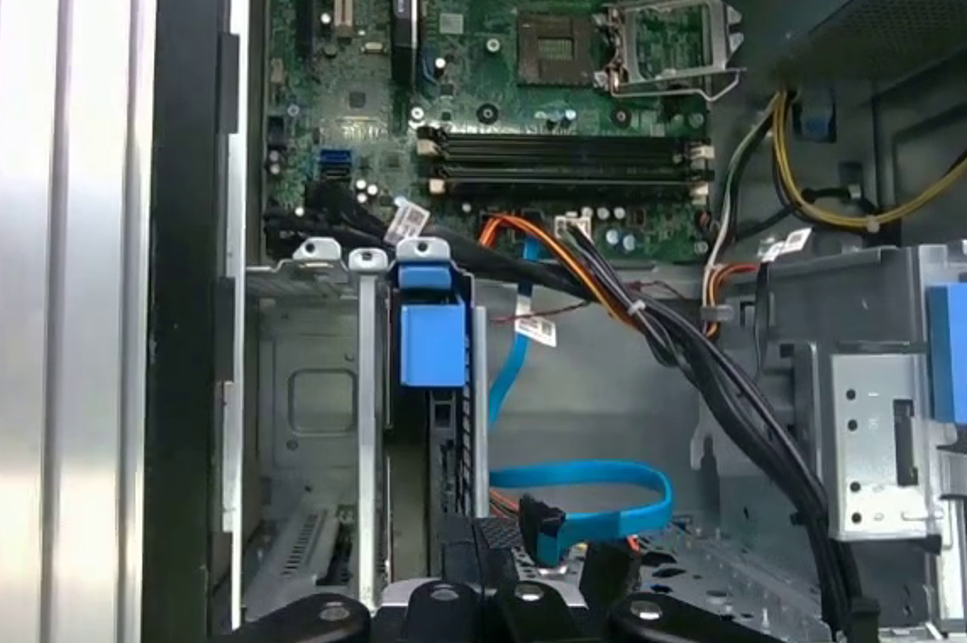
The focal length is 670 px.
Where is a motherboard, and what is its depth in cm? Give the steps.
Position in the image: (493, 41)
Opposite edges: (269, 55), (713, 70)
Apparent span = √((713 - 269)² + (70 - 55)²) = 444 px
True span ≈ 23.7 cm
Depth = focal length · true span / apparent span = 670 · 23.7 / 444 = 35.8 cm
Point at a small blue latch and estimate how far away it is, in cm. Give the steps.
Position in the image: (952, 303)
Opposite edges: (952, 285), (952, 422)
Apparent span = 422 - 285 = 137 px
True span ≈ 4.5 cm
Depth = focal length · true span / apparent span = 670 · 4.5 / 137 = 22.0 cm
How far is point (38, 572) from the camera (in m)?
0.350
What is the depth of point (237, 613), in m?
0.199
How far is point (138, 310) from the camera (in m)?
0.366
